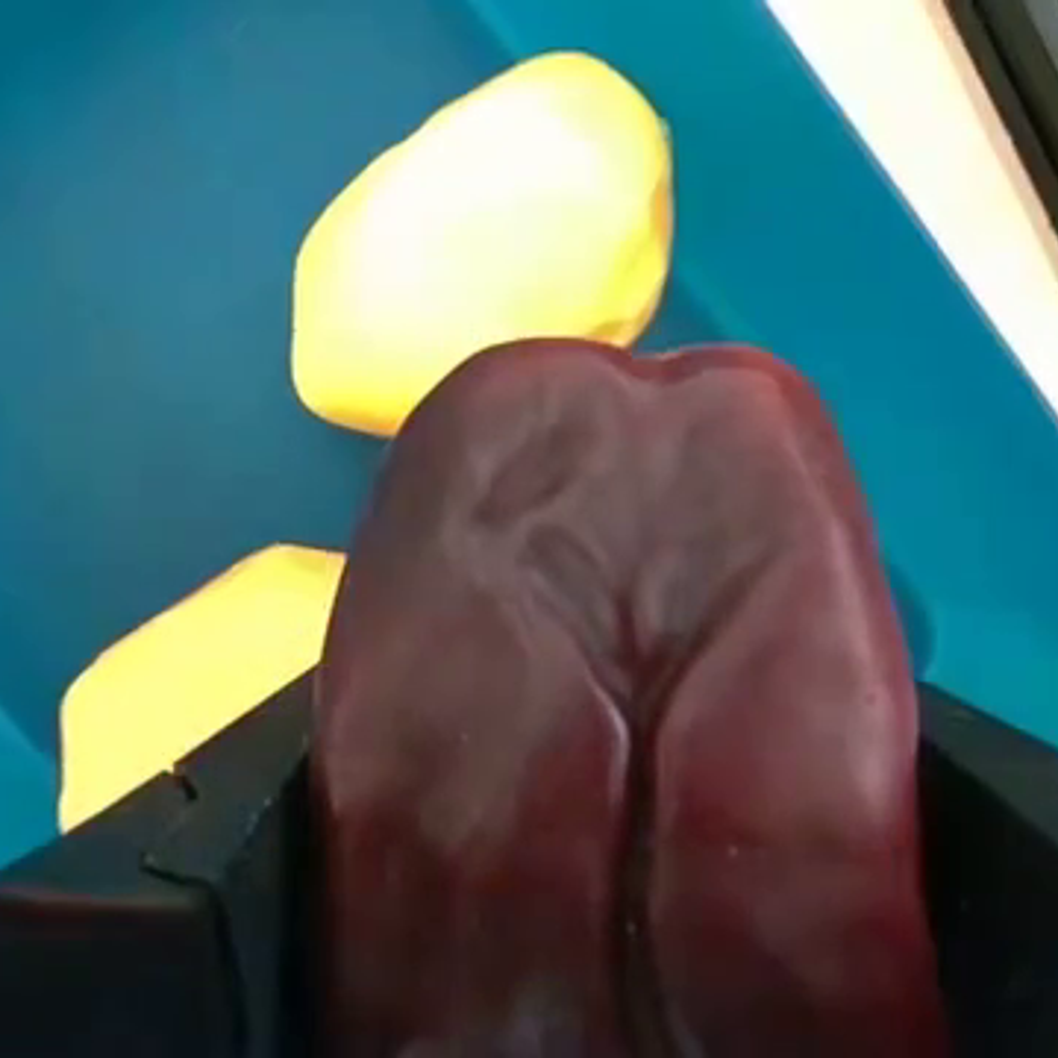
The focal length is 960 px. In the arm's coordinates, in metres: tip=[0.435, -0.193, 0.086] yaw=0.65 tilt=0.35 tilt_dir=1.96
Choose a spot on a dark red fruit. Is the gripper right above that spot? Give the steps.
Dark red fruit: at (609, 648)
Where the gripper would land: (601, 683)
Gap right in the image: about -0.006 m
Gap up in the image: about 0.010 m
Image right, in the arm's axes = (cos(yaw), sin(yaw)) = (cos(0.65), sin(0.65)) = (0.796, 0.605)
Image up, in the arm's axes = (-sin(yaw), cos(yaw)) = (-0.605, 0.796)
Move = gap right * image right + gap up * image up = -0.006 * (0.796, 0.605) + 0.010 * (-0.605, 0.796) = (-0.011, 0.004) m
Goal = tip + move = (0.435, -0.193) + (-0.011, 0.004) = (0.424, -0.189) m
Length of the move = sqrt((-0.011)^2 + 0.004^2) = 0.012 m
Lined up (within 0.02 m)? 0.012 < 0.02, so yes
